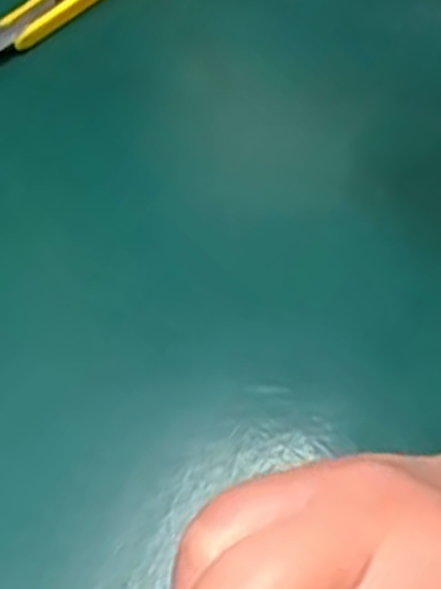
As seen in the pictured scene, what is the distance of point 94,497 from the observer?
12.80 inches

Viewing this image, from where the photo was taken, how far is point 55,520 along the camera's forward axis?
12.65 inches

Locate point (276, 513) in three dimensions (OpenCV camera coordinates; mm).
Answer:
(11, 42, 195)

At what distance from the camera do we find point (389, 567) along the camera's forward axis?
182 millimetres

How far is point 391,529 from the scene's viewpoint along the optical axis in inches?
7.42

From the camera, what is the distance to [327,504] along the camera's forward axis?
0.195 m

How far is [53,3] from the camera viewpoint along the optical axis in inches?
17.20

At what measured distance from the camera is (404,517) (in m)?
0.191

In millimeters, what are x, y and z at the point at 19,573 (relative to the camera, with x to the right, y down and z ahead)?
(-60, 83, 313)

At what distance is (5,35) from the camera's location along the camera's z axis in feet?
1.394

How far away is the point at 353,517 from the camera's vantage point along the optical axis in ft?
0.627
